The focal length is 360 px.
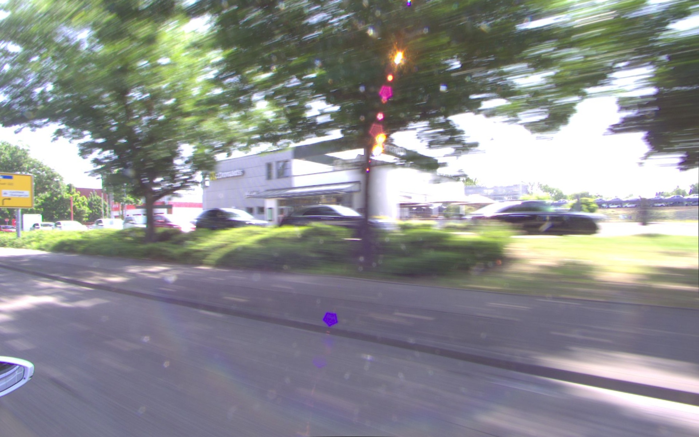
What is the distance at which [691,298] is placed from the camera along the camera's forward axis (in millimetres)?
5880

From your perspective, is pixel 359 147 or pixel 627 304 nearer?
pixel 627 304

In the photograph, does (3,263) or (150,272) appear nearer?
(150,272)

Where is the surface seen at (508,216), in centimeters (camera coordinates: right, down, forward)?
(575, -30, 1294)

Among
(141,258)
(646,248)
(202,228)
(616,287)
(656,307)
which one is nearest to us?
(656,307)

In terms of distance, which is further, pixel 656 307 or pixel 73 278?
pixel 73 278

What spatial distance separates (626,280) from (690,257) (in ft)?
11.4

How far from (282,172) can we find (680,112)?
3323 centimetres

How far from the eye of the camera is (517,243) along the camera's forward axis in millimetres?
11486

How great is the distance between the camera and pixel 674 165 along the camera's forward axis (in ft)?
28.9

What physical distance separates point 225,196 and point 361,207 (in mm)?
34175

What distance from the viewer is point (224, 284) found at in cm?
846

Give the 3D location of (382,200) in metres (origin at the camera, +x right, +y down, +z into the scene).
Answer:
(2.56, -1.86, 28.33)

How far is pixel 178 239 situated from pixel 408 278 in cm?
1161

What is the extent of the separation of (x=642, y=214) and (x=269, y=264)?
493 inches

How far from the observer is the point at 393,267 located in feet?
29.7

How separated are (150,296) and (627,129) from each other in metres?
9.95

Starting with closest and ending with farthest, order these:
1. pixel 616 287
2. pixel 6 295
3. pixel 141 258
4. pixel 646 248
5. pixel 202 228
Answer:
pixel 616 287 → pixel 6 295 → pixel 646 248 → pixel 141 258 → pixel 202 228

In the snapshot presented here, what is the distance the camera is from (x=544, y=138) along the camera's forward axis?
9.78m

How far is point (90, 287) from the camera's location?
30.6 ft

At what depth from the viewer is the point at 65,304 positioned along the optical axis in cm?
719

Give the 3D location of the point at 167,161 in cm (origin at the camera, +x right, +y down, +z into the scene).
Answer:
(-797, -266, 1565)

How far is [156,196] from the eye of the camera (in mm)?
16681
